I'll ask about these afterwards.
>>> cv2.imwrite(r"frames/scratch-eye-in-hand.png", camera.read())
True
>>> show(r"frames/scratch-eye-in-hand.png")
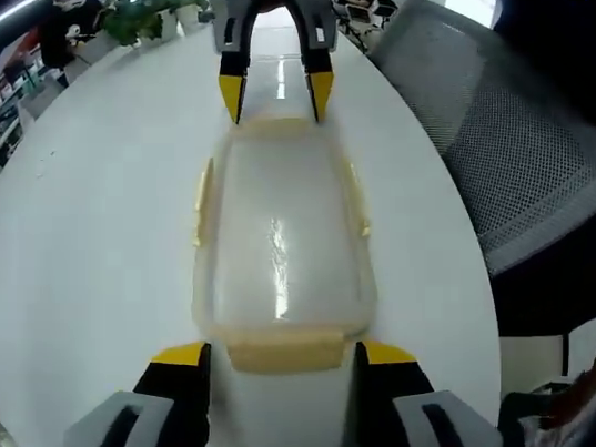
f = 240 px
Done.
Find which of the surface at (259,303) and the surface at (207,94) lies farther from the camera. surface at (207,94)
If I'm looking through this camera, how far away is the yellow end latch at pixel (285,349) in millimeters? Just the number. 112
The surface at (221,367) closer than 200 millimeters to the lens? yes
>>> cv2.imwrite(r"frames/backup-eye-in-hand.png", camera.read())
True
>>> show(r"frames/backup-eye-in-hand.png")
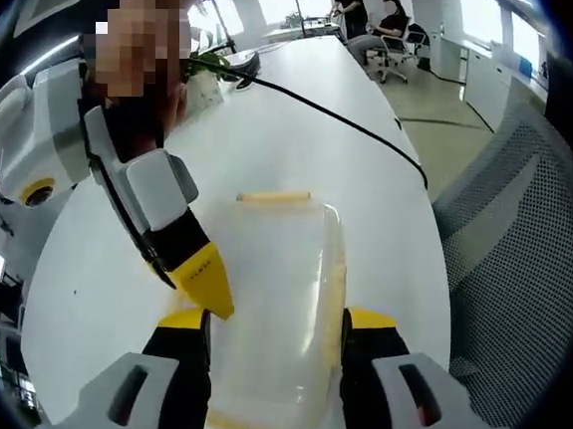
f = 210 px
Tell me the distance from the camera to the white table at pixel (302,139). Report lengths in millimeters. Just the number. 342
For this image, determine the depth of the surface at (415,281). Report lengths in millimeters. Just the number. 170
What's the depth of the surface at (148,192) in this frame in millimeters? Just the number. 70
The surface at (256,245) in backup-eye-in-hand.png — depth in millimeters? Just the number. 240
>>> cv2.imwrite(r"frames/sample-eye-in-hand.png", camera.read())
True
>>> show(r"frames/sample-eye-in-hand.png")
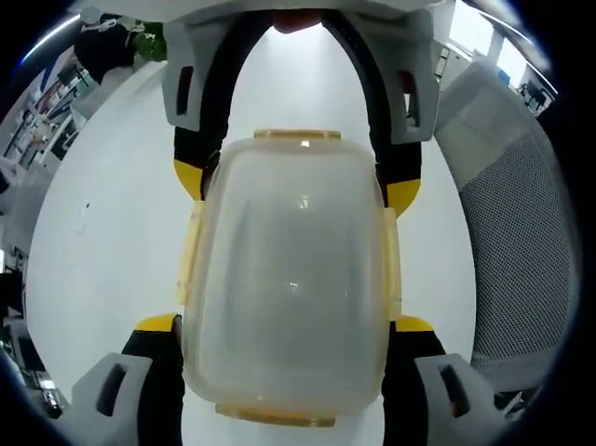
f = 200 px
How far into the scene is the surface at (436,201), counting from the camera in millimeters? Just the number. 184
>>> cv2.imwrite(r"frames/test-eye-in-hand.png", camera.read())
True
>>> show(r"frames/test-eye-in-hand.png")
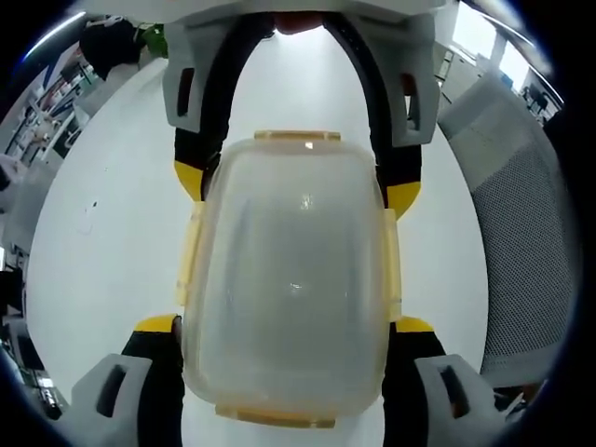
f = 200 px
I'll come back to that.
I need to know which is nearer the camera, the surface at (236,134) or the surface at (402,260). surface at (402,260)
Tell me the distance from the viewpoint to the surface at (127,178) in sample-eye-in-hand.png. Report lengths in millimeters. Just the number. 229
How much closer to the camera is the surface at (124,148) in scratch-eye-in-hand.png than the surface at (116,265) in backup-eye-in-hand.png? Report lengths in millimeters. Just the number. 51
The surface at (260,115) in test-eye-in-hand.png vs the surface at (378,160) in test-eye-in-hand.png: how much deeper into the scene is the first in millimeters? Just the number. 163
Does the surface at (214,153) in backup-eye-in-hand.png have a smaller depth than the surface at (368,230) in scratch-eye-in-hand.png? no
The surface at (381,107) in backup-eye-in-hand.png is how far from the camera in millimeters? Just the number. 363
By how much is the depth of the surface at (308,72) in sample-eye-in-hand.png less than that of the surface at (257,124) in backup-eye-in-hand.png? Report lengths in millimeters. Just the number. 101
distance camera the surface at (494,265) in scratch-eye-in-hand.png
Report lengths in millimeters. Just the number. 146
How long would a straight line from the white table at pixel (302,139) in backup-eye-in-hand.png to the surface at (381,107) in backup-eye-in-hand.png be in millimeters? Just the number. 194
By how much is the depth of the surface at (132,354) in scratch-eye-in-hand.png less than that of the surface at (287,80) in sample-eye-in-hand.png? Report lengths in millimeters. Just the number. 186
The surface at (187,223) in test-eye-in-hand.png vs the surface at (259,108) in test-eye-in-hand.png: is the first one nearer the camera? yes
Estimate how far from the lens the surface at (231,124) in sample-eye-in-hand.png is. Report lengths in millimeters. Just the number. 249
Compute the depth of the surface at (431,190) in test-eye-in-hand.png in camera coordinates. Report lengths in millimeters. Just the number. 192
